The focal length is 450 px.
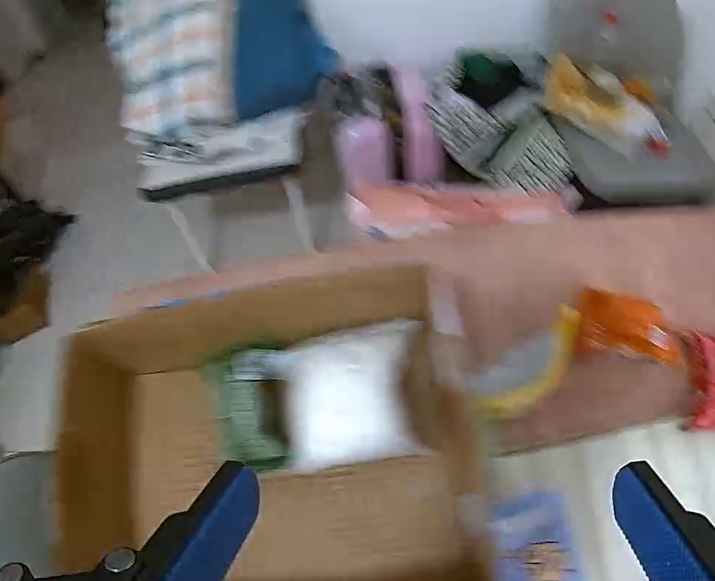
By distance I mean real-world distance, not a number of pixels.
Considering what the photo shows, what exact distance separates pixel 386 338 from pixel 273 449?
125 millimetres

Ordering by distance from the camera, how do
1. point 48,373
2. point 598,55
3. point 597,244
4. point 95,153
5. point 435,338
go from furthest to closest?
point 95,153 > point 48,373 > point 598,55 > point 597,244 > point 435,338

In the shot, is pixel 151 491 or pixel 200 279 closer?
pixel 151 491

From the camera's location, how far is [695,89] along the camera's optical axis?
806 mm

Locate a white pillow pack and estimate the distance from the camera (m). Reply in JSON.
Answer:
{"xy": [350, 397], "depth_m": 0.316}

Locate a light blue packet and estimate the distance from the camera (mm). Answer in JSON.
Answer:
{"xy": [537, 543], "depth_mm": 290}

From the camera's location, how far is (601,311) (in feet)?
1.17

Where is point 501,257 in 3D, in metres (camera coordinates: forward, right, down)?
(0.425, 0.140, -0.033)

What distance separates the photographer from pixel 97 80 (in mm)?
2236

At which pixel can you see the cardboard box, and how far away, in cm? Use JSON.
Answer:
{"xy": [100, 422], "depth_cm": 35.2}

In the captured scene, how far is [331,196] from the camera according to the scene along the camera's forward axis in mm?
1397

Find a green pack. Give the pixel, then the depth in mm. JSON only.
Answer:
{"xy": [243, 415], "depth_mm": 334}

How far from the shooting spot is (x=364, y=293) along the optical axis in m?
0.34

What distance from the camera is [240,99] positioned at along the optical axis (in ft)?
2.93

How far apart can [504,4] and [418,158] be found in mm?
439

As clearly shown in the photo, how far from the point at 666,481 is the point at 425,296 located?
26.7cm

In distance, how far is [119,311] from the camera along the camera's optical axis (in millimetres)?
457

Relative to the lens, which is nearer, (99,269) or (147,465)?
(147,465)

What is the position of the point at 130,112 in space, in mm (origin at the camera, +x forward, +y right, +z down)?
(907, -548, -421)

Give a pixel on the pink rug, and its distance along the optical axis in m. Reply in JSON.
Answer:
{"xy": [687, 254], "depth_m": 0.397}

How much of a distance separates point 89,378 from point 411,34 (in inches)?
38.13

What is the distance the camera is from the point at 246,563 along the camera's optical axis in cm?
31.0
